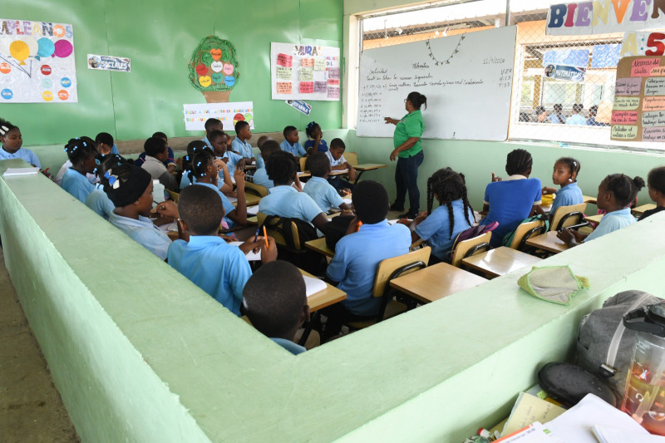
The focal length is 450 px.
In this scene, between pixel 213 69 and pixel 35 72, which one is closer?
pixel 35 72

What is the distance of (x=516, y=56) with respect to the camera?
201 inches

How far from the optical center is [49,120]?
4.99 m

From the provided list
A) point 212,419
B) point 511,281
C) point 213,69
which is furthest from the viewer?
point 213,69

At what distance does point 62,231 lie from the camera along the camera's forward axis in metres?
1.69

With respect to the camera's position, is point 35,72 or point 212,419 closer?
point 212,419

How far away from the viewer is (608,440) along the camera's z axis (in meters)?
0.89

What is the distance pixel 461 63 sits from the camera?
5562 mm

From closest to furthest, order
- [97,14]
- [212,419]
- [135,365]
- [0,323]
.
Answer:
[212,419], [135,365], [0,323], [97,14]

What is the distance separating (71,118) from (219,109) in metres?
1.79

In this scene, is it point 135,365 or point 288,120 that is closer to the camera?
point 135,365

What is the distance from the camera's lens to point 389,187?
6965 millimetres

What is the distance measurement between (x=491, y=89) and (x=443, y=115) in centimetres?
72

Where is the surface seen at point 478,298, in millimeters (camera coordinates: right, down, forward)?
(391, 207, 1211)

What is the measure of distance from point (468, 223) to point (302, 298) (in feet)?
6.17

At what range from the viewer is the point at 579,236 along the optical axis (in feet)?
9.38

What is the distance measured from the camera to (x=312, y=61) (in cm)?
693

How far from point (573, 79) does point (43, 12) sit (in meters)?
5.59

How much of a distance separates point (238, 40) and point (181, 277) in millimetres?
5653

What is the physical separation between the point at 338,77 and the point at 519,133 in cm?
314

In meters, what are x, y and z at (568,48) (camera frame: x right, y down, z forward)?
(2.44, -1.79, 4.68)

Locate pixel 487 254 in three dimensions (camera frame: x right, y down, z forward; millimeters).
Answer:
(903, 194, 2629)

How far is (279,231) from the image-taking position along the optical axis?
9.87 feet
